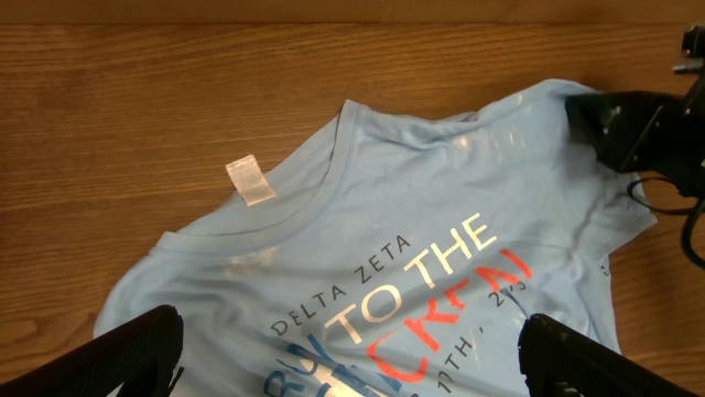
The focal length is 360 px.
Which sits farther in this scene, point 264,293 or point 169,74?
point 169,74

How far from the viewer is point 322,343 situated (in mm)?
307

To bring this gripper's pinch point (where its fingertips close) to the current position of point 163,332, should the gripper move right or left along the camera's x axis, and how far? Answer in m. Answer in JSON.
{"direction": "left", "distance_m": 0.045}

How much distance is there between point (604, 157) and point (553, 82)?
0.383 feet

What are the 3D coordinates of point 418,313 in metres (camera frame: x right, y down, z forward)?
(0.058, 0.102, 0.321)

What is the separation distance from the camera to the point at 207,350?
0.290m

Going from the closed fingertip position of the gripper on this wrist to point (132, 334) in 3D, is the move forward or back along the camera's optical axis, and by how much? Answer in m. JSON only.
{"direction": "back", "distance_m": 0.020}

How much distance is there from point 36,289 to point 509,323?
40.2 cm

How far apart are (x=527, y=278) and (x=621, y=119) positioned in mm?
167

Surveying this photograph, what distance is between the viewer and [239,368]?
291 millimetres

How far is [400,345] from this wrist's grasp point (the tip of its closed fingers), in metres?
0.243

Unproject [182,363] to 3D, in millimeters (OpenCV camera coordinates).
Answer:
(-137, 131, 285)

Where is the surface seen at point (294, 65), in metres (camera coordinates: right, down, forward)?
(-0.058, -0.133, 0.355)

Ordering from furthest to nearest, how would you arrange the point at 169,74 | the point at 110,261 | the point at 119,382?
the point at 169,74
the point at 110,261
the point at 119,382

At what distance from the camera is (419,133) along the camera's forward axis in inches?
13.81

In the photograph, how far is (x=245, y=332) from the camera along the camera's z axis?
299mm

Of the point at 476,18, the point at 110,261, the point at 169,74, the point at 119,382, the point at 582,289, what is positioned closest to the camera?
the point at 119,382

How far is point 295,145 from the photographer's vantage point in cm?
33.9

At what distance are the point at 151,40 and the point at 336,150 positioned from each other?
203mm

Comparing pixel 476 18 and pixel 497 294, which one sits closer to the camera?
pixel 497 294

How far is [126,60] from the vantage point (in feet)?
1.071

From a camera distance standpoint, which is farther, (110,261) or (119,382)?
(110,261)

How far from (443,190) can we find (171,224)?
9.85 inches

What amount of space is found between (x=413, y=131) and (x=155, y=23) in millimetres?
267

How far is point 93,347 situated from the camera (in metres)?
0.068

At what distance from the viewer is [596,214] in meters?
0.378

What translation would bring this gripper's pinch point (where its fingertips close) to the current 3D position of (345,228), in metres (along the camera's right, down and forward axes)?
(-0.006, -0.007, 0.232)
